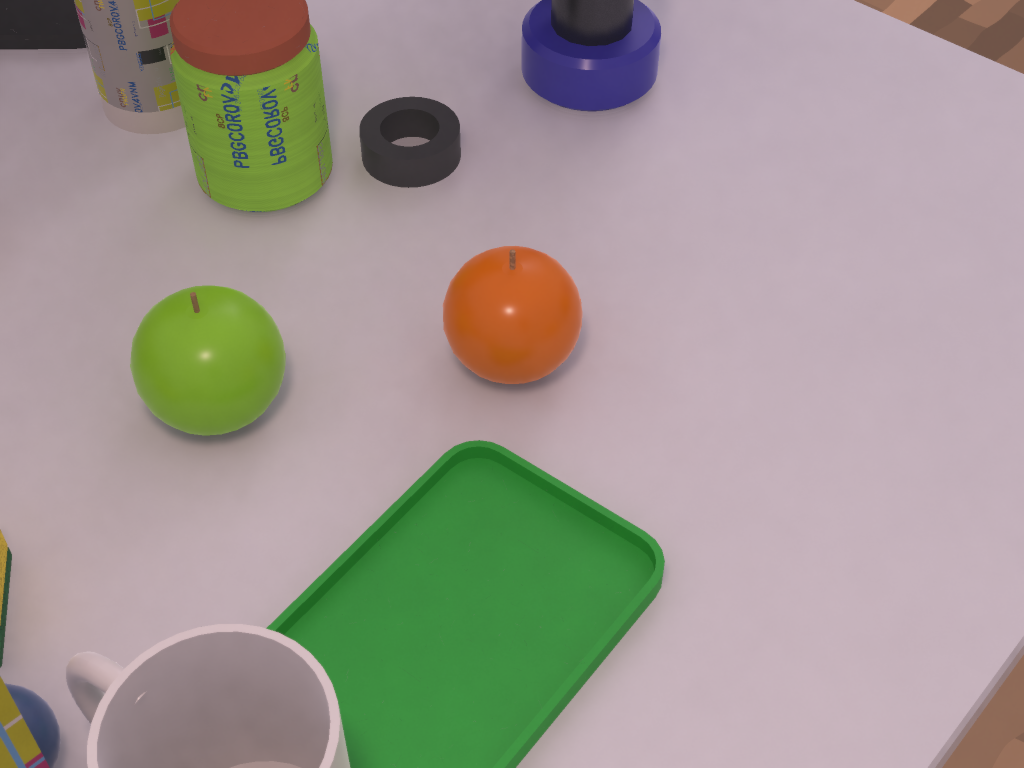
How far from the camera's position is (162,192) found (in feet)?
2.45

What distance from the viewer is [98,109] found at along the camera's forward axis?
2.605ft

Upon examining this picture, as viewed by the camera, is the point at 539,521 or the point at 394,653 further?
the point at 539,521

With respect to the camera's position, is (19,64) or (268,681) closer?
(268,681)

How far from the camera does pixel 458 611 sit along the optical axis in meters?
0.57

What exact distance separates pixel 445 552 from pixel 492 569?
0.02 m

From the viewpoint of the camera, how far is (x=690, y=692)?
549mm

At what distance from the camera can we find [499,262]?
0.63 meters

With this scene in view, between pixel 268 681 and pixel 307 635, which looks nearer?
pixel 268 681

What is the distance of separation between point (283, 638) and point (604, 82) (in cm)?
42.3

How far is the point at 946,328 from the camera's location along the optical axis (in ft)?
2.23

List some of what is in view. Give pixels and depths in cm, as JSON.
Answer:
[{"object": "jar", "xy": [252, 100], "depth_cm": 67.6}]

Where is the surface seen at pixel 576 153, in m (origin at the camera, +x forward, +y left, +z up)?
(0.768, -0.035, 0.126)

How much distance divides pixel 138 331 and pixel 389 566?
15.0 cm

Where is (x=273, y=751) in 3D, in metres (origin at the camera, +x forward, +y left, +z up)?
(0.520, 0.088, -0.136)

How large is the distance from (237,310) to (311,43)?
0.16m

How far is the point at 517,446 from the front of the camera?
632mm

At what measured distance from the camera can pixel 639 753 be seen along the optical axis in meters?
0.53
